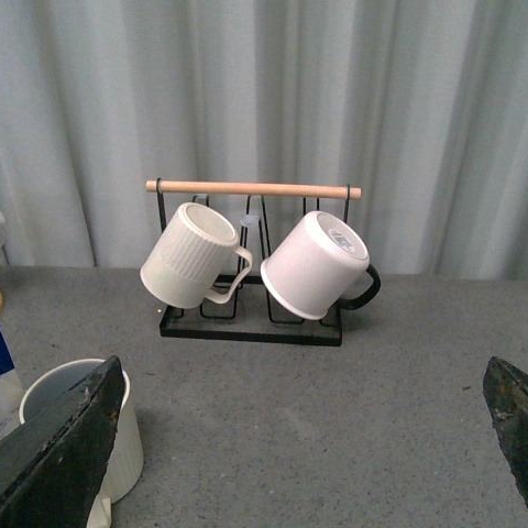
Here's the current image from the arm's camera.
Q1. How far the fingers are from the cup at (198, 241)?
A1. about 367 mm

